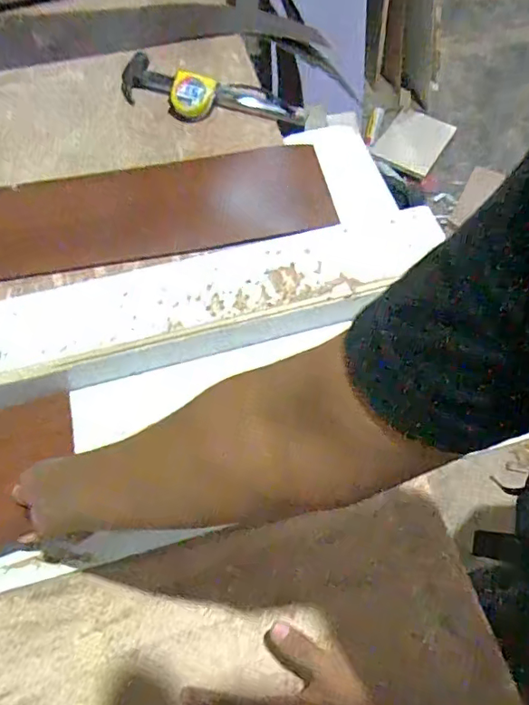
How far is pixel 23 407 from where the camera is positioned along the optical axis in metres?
0.623

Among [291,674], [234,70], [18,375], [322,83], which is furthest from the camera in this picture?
[322,83]

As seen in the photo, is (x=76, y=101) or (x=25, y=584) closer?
(x=25, y=584)

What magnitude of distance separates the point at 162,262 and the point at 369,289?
0.913 ft

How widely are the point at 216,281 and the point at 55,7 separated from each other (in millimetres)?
781

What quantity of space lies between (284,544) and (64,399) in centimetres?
30.5

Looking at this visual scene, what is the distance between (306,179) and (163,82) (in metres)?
0.312

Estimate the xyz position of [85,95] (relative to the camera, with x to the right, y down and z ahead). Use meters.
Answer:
(-0.293, -0.420, 0.881)

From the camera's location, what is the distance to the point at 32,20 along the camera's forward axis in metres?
1.090

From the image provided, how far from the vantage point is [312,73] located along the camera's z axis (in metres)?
1.202

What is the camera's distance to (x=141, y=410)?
622 millimetres

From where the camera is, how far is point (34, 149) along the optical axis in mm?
840

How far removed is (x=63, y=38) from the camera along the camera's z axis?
112.6cm

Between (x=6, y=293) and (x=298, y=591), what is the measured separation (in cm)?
52.0

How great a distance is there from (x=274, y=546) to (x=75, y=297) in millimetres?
396

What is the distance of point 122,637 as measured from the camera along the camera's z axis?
1.693 feet

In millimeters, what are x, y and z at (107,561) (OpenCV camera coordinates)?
(-160, 213, 548)

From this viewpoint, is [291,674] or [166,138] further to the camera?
[166,138]

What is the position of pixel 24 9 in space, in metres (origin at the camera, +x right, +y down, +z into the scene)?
(-0.476, -0.681, 1.071)

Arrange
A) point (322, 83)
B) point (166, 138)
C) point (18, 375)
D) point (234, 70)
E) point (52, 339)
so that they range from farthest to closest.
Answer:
point (322, 83), point (234, 70), point (166, 138), point (52, 339), point (18, 375)

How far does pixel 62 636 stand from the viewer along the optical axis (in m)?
0.518

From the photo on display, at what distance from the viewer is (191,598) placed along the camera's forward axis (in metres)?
0.529

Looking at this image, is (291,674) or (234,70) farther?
(234,70)
